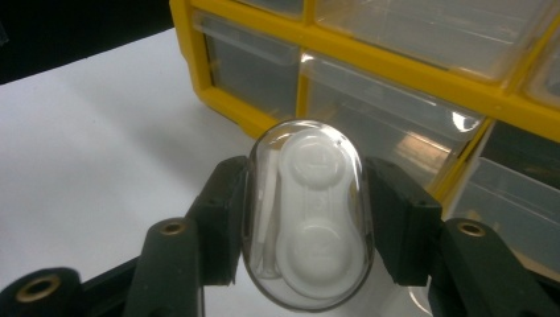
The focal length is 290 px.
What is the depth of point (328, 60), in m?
0.188
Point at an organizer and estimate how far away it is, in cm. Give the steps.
Position in the image: (407, 128)
Edge pixels: (308, 96), (459, 152)
Size in the image = √((459 - 308)² + (152 - 96)²) = 161 px
Actual size ≈ 11.1 cm
Distance = focal length × actual size / size in the image = 290 × 11.1 / 161 = 20.0 cm
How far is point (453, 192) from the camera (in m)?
0.186
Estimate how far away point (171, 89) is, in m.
0.347
